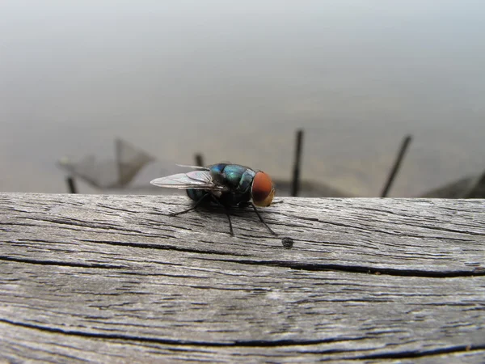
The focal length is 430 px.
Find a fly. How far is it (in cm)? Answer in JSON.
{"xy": [225, 188], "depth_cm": 3.9}
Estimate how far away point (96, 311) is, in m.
0.03
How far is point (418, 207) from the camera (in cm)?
3.7
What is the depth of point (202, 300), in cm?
2.8
